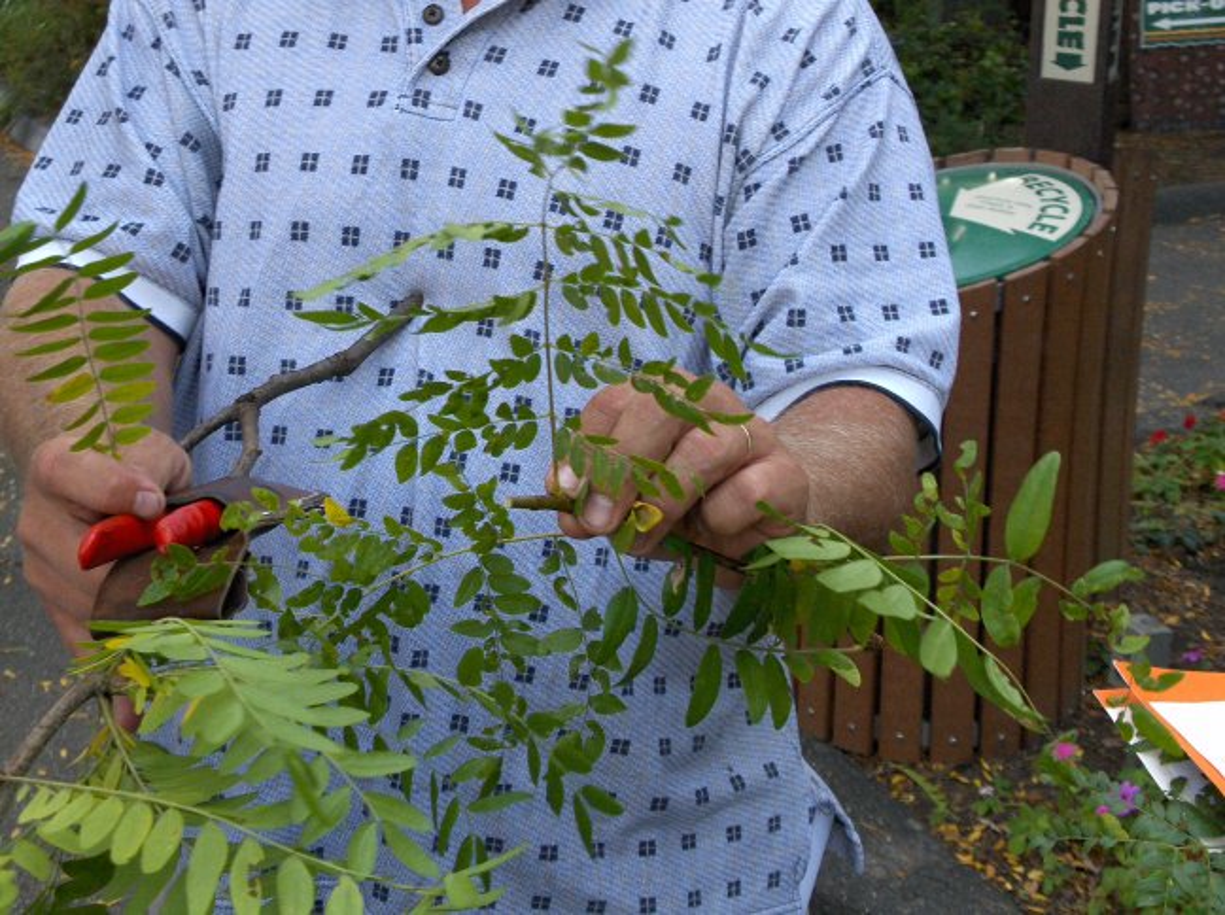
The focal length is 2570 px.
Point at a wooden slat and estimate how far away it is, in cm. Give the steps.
Location: (1055, 443)
Opposite edges: (1040, 711), (1070, 246)
Span in pixels = sqrt((1070 - 1040)^2 + (711 - 246)^2) = 466 px
True span: about 57.7 cm
Distance from the camera = focal length * true span / span in pixels = 2570 * 57.7 / 466 = 318.2 cm
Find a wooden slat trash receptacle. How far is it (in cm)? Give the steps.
Location: (1014, 422)
Opposite edges: (946, 757), (1076, 161)
Span in pixels = sqrt((1076 - 946)^2 + (757 - 161)^2) = 610 px
True span: about 77.1 cm
Distance from the camera = focal length * true span / span in pixels = 2570 * 77.1 / 610 = 324.8 cm
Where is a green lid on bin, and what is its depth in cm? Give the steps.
Location: (1010, 216)
Opposite edges: (946, 229), (1097, 197)
Span in pixels = sqrt((1097 - 946)^2 + (229 - 197)^2) = 154 px
True span: about 19.5 cm
Distance from the camera = focal length * true span / span in pixels = 2570 * 19.5 / 154 = 325.4 cm
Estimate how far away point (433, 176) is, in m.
2.04
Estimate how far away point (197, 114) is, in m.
2.11
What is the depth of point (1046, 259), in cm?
309.7
